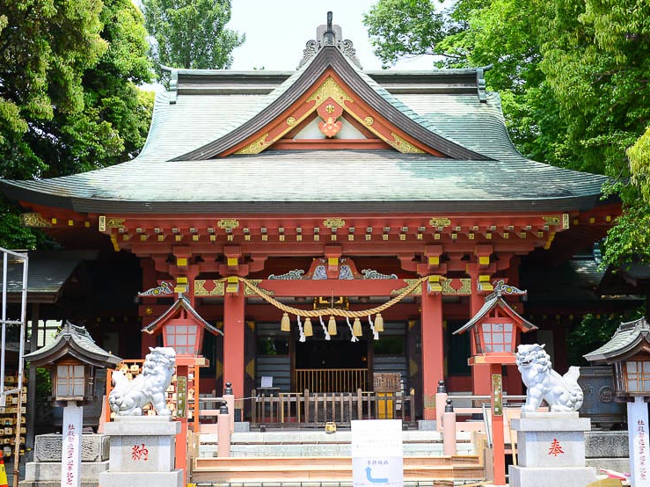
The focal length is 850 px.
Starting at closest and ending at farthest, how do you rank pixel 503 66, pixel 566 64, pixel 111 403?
pixel 111 403
pixel 566 64
pixel 503 66

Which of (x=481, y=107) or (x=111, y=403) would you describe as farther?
(x=481, y=107)

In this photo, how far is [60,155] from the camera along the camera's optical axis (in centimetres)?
2244

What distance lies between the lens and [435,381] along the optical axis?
15.2 m

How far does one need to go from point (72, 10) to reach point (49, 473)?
26.8ft

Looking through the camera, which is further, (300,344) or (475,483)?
(300,344)

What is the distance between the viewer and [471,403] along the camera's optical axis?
15.4 m

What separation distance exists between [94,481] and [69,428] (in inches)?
63.2

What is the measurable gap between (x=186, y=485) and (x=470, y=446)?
14.7 feet

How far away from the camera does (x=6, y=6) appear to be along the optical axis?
14.8 m

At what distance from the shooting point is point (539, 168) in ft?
55.7

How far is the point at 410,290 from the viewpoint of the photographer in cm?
1553

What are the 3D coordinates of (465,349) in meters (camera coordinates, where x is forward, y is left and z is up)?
(17.31, -2.85, -2.15)

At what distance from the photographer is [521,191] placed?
50.1 ft

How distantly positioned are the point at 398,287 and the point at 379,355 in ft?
7.53

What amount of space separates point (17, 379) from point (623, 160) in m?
12.1

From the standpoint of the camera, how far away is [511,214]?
48.4 feet

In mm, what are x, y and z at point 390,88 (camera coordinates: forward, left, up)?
(20812, -1607, 3783)

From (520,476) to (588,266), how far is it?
408 inches

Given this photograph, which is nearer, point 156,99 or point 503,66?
point 156,99

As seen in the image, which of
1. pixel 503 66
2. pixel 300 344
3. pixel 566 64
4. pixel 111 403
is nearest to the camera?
pixel 111 403

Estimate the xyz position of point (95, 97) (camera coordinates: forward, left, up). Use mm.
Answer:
(23212, 6258, 3992)

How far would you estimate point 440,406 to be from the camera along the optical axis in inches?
522
